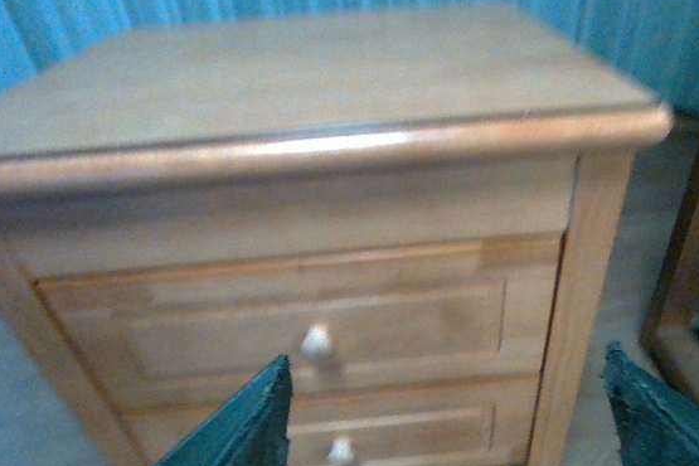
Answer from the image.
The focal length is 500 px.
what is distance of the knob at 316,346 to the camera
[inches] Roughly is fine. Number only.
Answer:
16
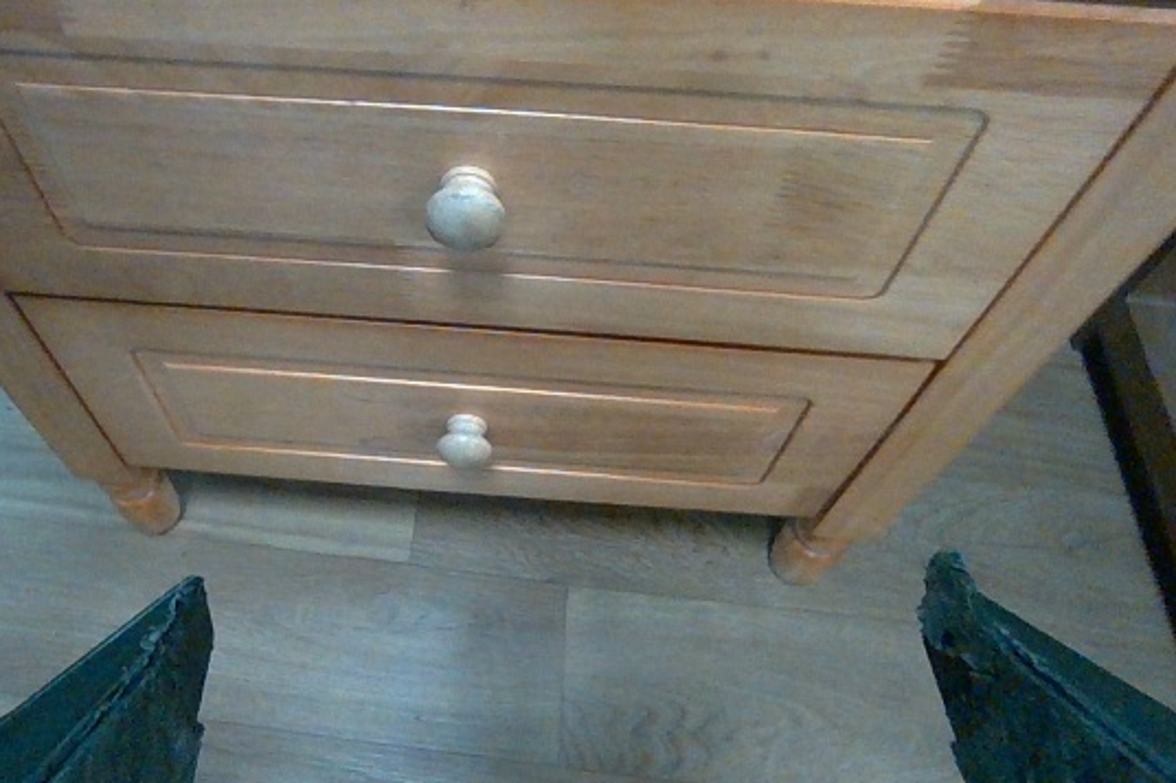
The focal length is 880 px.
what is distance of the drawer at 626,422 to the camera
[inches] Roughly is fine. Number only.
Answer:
16
